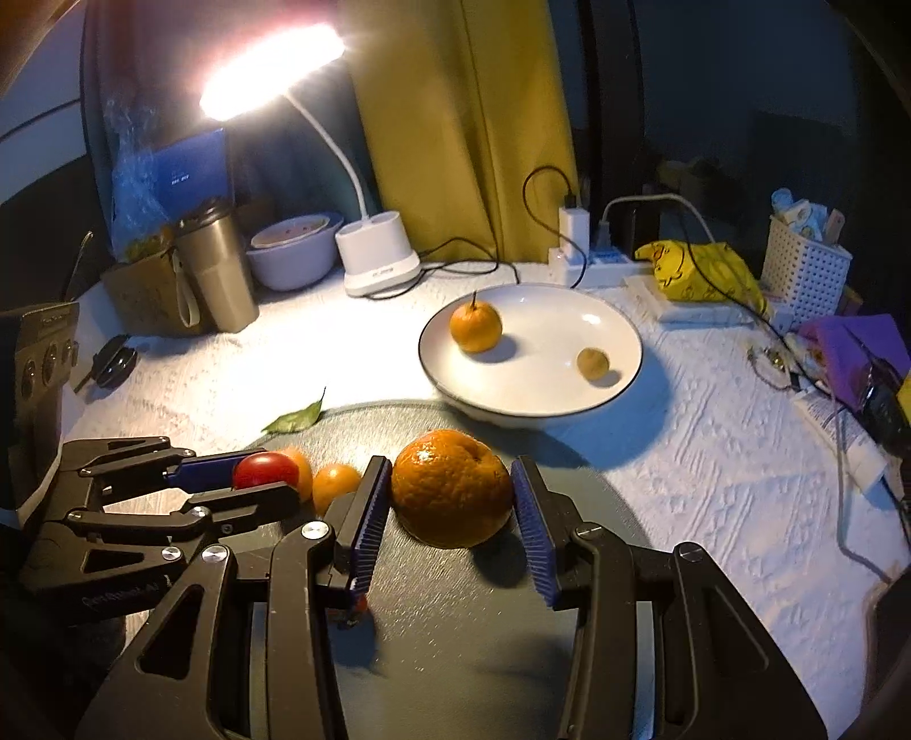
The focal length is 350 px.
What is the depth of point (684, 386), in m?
0.241
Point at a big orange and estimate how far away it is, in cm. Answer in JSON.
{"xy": [453, 488], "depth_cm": 10.1}
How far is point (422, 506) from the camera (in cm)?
10.1
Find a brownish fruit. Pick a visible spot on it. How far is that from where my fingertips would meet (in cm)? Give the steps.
Where the fingertips would meet: pixel (454, 468), depth ≈ 12.9 cm
Brownish fruit: pixel (593, 363), depth ≈ 24.5 cm
Forward = object depth − fingertip depth = 24.5 − 12.9 = 11.6 cm
Right of the fingertips ≈ 10.3 cm
Down from the fingertips ≈ -4.3 cm
Straight-line distance = √(forward² + right² + down²) = √(11.6² + 10.3² + (-4.3)²) = 16.1 cm
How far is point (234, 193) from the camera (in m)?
0.434
